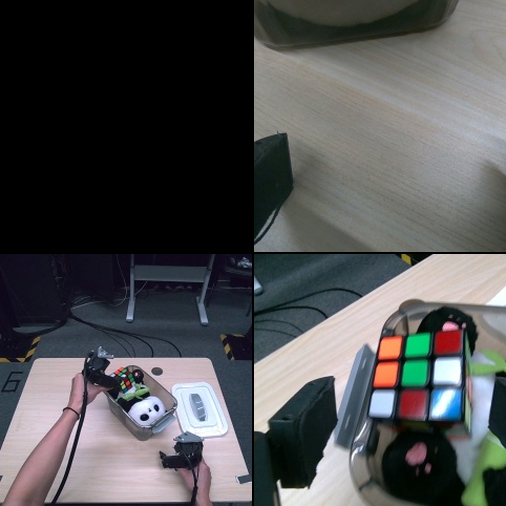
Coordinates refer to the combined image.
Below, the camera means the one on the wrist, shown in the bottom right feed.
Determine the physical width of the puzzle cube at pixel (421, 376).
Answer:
I'd estimate 5.7 cm.
